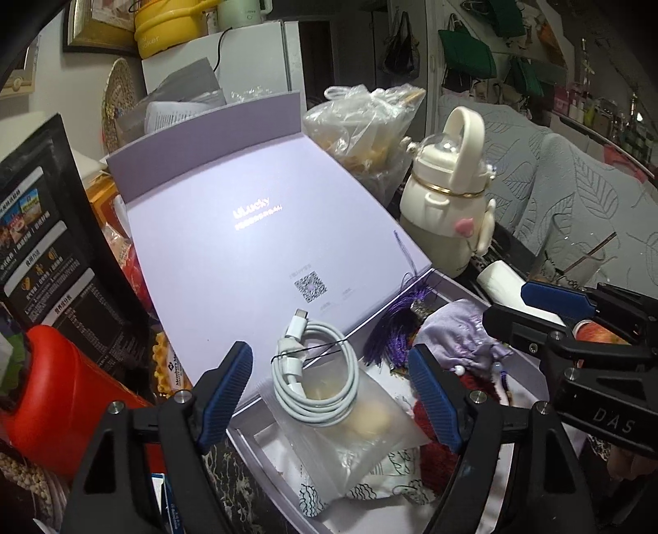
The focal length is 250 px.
**Question:** What is the depth value of the spot at pixel (262, 146) in cm?
**Answer:** Approximately 24.7cm

**Question:** What is the depth value of the spot at pixel (346, 398) in cm?
**Answer:** Approximately 12.2cm

**Question:** What is the depth value of the spot at pixel (323, 204) in cm?
**Answer:** Approximately 22.6cm

**Question:** What is the depth value of the spot at pixel (367, 413) in cm?
**Answer:** Approximately 12.8cm

**Question:** What is the depth value of the spot at pixel (528, 217) in cm?
**Answer:** Approximately 36.9cm

**Question:** What is the depth value of the spot at pixel (384, 268) in cm?
**Answer:** Approximately 21.1cm

**Question:** Estimate how far the spot at pixel (528, 217) lies from the spot at pixel (384, 268) in the physical scene. Use cm.
**Answer:** Approximately 39.6cm

